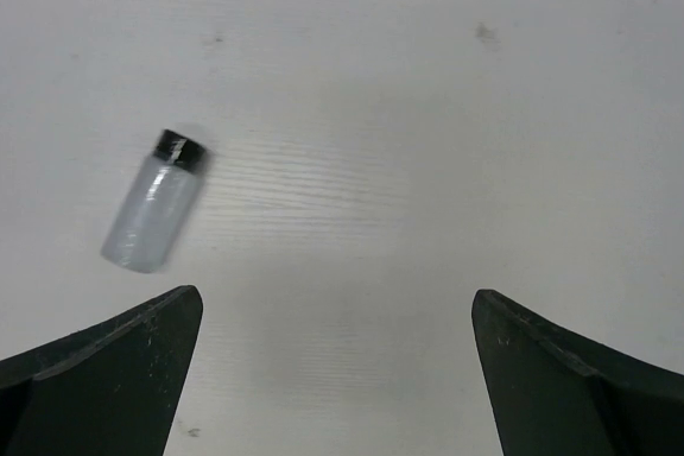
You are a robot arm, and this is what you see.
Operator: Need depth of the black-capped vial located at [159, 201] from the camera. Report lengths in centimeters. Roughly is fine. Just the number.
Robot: 30
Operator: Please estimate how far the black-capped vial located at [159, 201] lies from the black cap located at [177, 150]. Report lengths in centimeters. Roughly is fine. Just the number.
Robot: 4
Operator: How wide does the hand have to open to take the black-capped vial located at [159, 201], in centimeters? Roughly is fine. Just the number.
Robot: 4
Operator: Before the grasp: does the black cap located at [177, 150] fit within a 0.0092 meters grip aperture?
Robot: nope
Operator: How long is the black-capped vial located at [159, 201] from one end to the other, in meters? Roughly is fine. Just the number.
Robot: 0.09
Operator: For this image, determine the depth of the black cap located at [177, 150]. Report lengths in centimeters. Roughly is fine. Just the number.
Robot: 30
